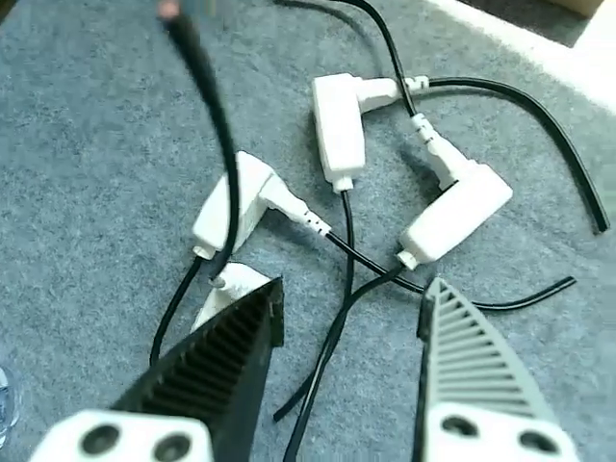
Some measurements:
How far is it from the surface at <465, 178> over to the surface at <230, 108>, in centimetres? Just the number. 13.5
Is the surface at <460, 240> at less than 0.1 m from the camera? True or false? false
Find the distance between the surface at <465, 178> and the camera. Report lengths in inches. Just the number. 7.6
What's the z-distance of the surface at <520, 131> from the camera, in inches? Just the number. 8.7
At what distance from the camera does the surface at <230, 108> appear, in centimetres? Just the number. 24.8
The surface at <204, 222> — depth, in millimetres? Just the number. 211
